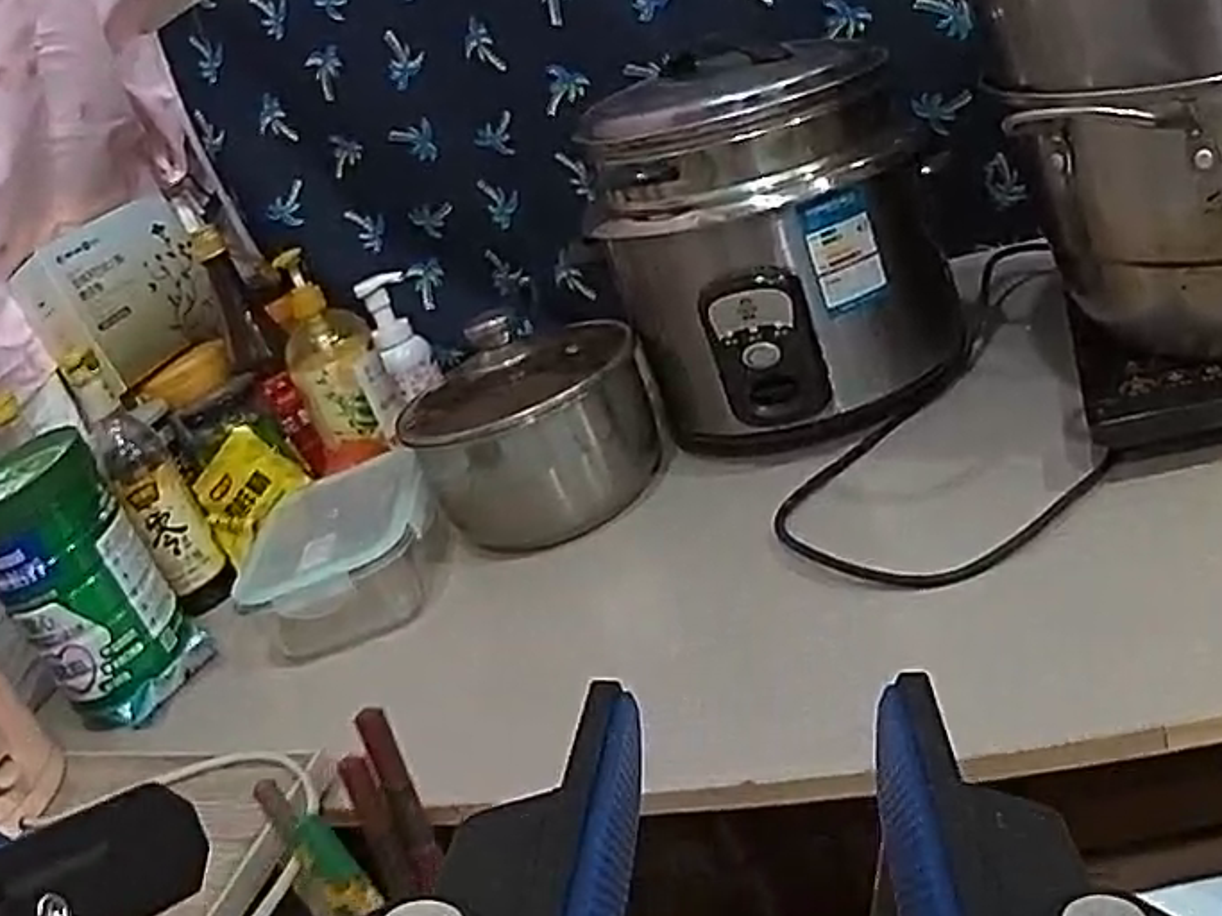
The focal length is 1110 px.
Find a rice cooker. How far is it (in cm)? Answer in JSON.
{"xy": [784, 287], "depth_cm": 72.3}
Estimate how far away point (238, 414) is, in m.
0.893
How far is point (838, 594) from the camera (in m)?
0.619
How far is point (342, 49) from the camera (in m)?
1.004
